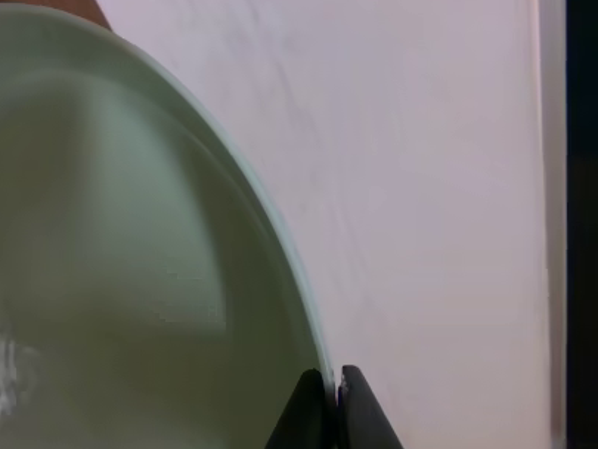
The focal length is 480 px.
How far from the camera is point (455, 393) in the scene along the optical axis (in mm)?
666

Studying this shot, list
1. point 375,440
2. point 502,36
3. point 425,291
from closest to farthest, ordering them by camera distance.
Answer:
1. point 375,440
2. point 502,36
3. point 425,291

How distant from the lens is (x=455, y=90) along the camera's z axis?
39.3 centimetres

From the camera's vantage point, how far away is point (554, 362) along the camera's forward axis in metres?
0.591

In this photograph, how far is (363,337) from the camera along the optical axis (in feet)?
2.060

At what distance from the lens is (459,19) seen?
1.166 feet

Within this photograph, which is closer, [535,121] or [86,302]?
[86,302]

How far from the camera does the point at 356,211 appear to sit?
1.643 ft

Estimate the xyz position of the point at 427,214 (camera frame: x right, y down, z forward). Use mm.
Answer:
(131, -10, 483)

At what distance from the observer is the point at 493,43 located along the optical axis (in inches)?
14.24

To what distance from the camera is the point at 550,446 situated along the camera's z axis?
702 mm

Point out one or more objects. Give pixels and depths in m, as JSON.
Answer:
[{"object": "pale mint plate", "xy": [74, 263], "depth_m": 0.119}]

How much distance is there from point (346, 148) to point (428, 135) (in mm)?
77

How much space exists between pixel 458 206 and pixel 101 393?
1.344ft

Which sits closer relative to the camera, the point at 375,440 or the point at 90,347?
the point at 375,440

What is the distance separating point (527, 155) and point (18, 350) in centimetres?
41.4

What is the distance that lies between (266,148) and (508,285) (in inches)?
11.96

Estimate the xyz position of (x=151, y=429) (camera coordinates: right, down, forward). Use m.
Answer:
(-0.036, 0.050, 0.117)
